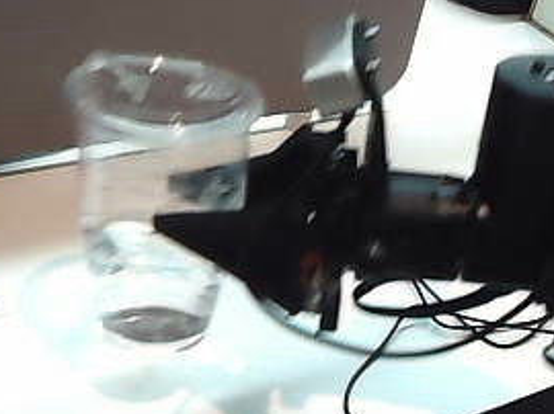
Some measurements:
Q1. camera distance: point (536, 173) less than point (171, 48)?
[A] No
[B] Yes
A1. B

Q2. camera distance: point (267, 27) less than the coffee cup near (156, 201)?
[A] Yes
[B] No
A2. B

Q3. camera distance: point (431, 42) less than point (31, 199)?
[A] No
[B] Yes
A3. A

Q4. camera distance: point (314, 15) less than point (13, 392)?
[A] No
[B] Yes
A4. A

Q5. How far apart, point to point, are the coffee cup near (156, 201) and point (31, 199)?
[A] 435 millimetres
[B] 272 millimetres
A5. B

